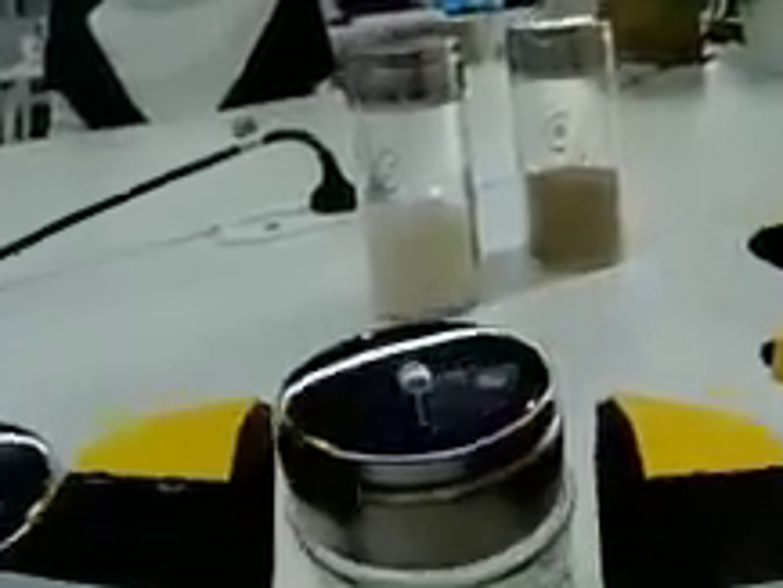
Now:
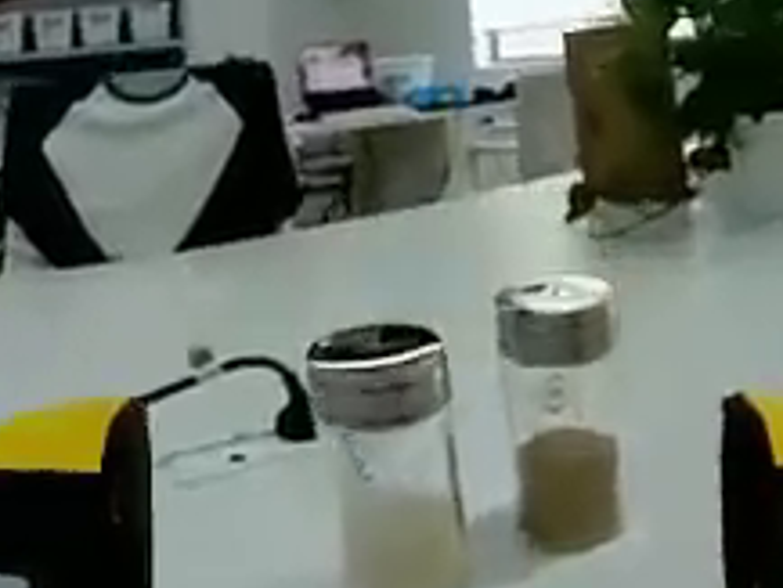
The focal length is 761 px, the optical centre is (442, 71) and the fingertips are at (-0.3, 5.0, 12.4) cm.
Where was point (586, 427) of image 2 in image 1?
[589, 165]
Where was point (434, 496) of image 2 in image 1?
[451, 208]
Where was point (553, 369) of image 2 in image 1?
[556, 89]
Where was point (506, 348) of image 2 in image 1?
[516, 67]
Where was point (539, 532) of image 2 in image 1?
[546, 257]
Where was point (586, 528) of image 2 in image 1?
[589, 252]
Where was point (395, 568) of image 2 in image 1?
[415, 252]
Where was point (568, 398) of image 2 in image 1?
[571, 138]
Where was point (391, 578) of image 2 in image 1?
[413, 272]
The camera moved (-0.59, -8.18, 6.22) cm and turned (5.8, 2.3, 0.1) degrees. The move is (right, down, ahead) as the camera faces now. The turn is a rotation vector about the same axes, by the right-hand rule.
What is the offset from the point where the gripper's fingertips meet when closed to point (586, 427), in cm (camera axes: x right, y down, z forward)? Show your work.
Match in image 1: (589, 165)
Lens distortion: too large to triangulate
Depth ≈ 29.7 cm
Right of the camera ≈ 6.2 cm
Down from the camera ≈ 15.3 cm
From the fingertips = (right, down, depth) − fingertips = (6.2, 15.3, 29.7) − (-0.3, 5.0, 12.4) = (6.5, 10.3, 17.3) cm
Between the fingers? no
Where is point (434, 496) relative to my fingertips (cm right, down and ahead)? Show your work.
Match in image 1: (451, 208)
Lens distortion: too large to triangulate
Depth ≈ 25.9 cm
Right of the camera ≈ -0.3 cm
Down from the camera ≈ 16.3 cm
From the fingertips = (right, down, depth) − fingertips = (-0.3, 16.3, 25.9) − (-0.3, 5.0, 12.4) = (0.0, 11.3, 13.5) cm
Between the fingers? no
